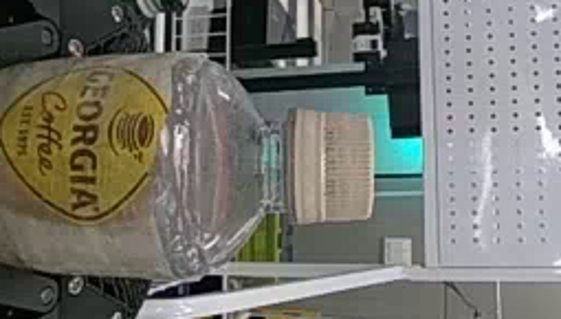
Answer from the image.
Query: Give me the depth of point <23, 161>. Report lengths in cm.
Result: about 10.7 centimetres
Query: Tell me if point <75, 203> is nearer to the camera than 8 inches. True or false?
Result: true
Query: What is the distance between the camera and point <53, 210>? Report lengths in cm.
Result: about 10.6 centimetres
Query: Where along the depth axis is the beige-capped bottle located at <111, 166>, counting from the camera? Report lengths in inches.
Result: about 4.0 inches
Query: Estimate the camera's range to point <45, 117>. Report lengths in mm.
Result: about 107 millimetres
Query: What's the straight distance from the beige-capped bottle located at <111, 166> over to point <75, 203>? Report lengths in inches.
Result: about 0.4 inches
